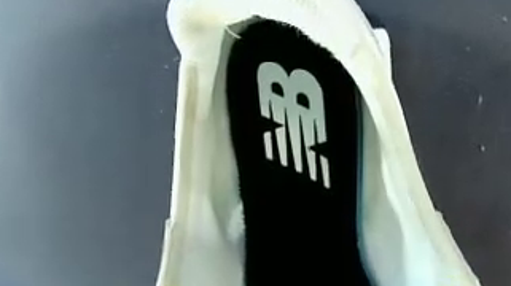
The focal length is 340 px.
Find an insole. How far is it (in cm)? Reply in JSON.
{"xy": [290, 96], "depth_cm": 15.0}
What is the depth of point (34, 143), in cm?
21.9
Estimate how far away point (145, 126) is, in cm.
20.2
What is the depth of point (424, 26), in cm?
17.0
